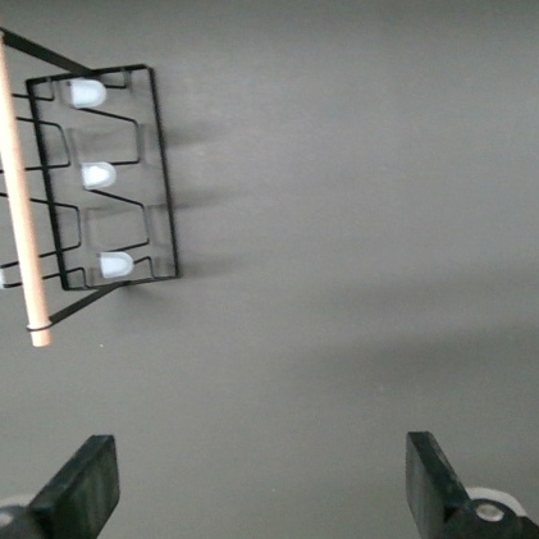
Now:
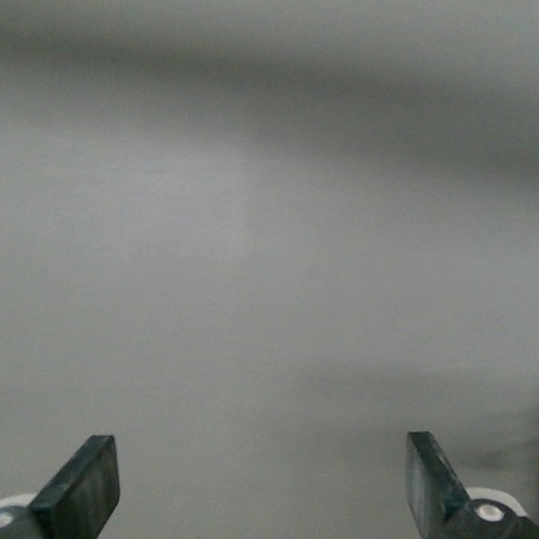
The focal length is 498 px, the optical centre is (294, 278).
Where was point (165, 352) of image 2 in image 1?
[342, 254]
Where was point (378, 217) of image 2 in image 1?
[530, 68]
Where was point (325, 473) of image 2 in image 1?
[516, 335]
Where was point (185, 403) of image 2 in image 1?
[370, 299]
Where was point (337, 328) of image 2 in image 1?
[506, 193]
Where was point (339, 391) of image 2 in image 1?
[518, 254]
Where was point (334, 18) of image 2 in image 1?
out of view
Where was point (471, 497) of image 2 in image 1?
on the gripper
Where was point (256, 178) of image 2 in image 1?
[398, 57]
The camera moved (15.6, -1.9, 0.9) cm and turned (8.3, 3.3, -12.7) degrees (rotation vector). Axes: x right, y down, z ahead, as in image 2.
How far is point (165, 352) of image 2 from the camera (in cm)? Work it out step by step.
Same point in image 1: (342, 254)
Lens distortion: small
Without the rotation = (342, 254) rotated by (-8.3, -3.3, 12.7) degrees = (310, 334)
Parallax in x = 310 - 165 = 145 px
Pixels from centre = 310 - 294 = 16 px
Depth = (focal length * move right - pixels from centre * move ahead) / parallax = (498 * 15.6 - 16 * 0.9) / 145 = (7768.8 - 14.4) / 145 = 7754.4 / 145 = 53.5 cm
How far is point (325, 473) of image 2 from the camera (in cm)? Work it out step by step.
Same point in image 1: (516, 335)
Lens distortion: small
Without the rotation = (516, 335) rotated by (-8.3, -3.3, 12.7) degrees = (464, 453)
Parallax in x = 464 - 325 = 139 px
Pixels from centre = 464 - 294 = 170 px
Depth = (focal length * move right - pixels from centre * move ahead) / parallax = (498 * 15.6 - 170 * 0.9) / 139 = (7768.8 - 153) / 139 = 7615.8 / 139 = 54.8 cm
